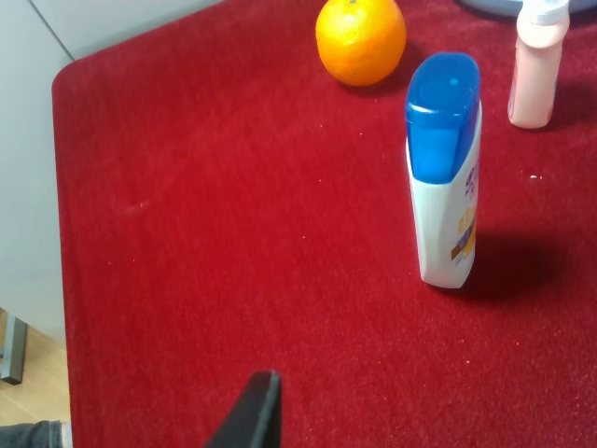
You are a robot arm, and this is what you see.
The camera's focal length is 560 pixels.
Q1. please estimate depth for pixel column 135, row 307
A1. That's 16.1in.

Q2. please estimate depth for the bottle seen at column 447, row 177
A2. That's 10.6in.

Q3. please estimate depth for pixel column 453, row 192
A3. That's 11.0in.

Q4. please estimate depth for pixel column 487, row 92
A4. That's 17.3in.

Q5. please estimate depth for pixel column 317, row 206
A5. That's 16.4in.

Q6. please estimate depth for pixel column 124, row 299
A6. That's 16.3in.

